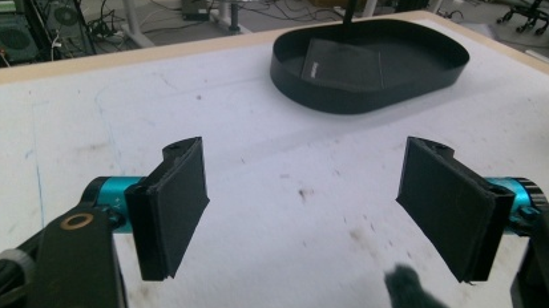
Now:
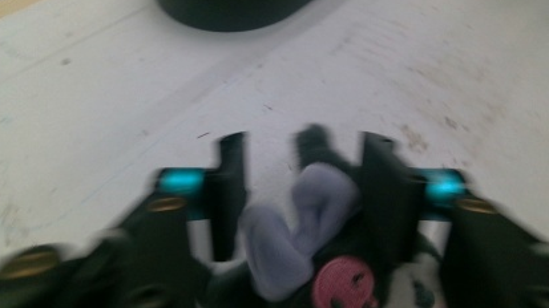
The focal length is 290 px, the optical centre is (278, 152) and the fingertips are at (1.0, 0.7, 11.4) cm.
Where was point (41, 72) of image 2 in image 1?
[182, 99]
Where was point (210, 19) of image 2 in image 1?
[307, 98]
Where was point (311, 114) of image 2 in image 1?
[368, 188]
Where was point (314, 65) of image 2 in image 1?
[378, 153]
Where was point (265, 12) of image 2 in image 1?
[350, 105]
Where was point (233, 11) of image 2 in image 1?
[327, 98]
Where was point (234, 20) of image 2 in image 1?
[325, 104]
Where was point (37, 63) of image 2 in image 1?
[181, 93]
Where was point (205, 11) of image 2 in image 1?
[307, 92]
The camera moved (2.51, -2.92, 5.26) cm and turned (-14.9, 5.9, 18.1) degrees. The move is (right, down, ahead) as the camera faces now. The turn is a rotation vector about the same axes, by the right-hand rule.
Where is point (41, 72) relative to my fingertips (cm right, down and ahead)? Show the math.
Match in image 1: (182, 99)
Lens distortion: small
Corrected for the turn = (182, 99) rotated by (14.9, -5.9, -18.1) degrees = (113, 55)
Shift in x = 113 - 41 = 72 px
Pixels from centre = 113 - 278 = -165 px
Depth = (focal length × move right - pixels from centre × move ahead) / shift = (290 × 2.51 - (-165) × 5.26) / 72 = (727.9 - (-867.9)) / 72 = 1595.8 / 72 = 22.2 cm
Right of the camera ≈ -18.3 cm
Down from the camera ≈ -6.2 cm
Offset = (right, down, depth) - fingertips = (-18.3, -6.2, 22.2) - (1.0, 0.7, 11.4) = (-19.3, -6.9, 10.8) cm
Would closing now pinch that exact spot? no
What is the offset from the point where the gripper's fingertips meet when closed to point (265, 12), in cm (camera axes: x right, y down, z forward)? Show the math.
Match in image 1: (350, 105)
Lens distortion: small
Corrected for the turn = (350, 105) rotated by (14.9, -5.9, -18.1) degrees = (293, 8)
Shift in x = 293 - 265 = 28 px
Pixels from centre = 293 - 278 = 15 px
Depth = (focal length × move right - pixels from centre × move ahead) / shift = (290 × 2.51 - 15 × 5.26) / 28 = (727.9 - 78.9) / 28 = 649 / 28 = 23.2 cm
Right of the camera = (x - centre x) × depth / focal length = (265 - 278) × 23.2 / 290 = -1.0 cm
Down from the camera = (y - centre y) × depth / focal length = (12 - 152) × 23.2 / 290 = -11.2 cm
Offset = (right, down, depth) - fingertips = (-1.0, -11.2, 23.2) - (1.0, 0.7, 11.4) = (-2.0, -11.9, 11.8) cm
Would closing now pinch that exact spot? no
